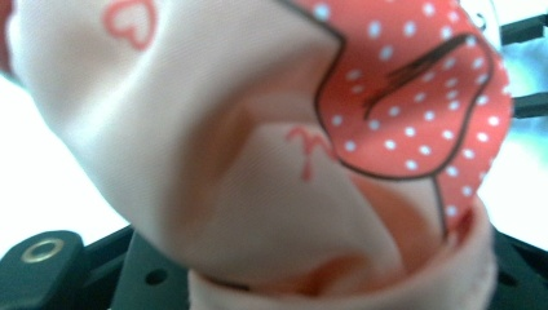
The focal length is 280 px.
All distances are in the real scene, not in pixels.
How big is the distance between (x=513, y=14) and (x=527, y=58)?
0.047 m

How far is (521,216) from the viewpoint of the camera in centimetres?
24.5

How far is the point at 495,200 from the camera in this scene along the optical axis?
0.814ft

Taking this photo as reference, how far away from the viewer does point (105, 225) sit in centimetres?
23.3

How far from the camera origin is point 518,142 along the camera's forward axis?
265 millimetres

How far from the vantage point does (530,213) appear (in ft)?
0.807

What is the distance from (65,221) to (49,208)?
1.9cm

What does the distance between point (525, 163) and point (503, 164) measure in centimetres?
2.1

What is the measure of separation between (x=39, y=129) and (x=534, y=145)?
1.523 feet

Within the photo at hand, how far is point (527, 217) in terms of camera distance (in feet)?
0.803

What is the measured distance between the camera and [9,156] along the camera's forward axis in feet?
0.808

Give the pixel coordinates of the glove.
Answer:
[259, 149]

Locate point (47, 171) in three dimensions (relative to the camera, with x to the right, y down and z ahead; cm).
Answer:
(-20.0, 1.4, 24.5)

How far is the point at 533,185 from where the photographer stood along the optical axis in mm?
253

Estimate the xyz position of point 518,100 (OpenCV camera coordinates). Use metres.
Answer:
(0.215, -0.048, 0.244)
